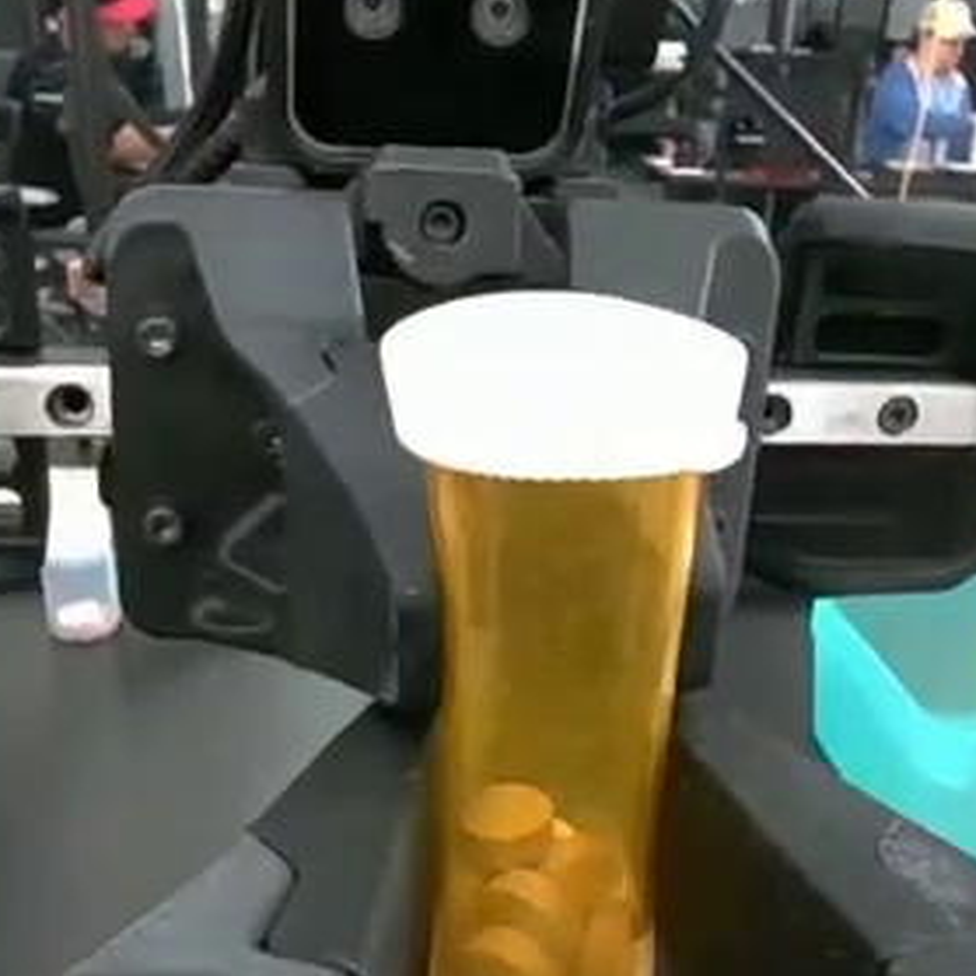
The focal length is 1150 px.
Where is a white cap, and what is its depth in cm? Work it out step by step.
Location: (550, 383)
Edge pixels: (390, 386), (743, 386)
Size in pixels = 743 - 390 = 353 px
Physical size ≈ 2.5 cm
Depth = focal length · physical size / size in pixels = 1150 · 2.5 / 353 = 8.1 cm
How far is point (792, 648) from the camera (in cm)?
54.8
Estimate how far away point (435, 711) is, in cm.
9.3
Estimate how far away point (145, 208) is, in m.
0.14
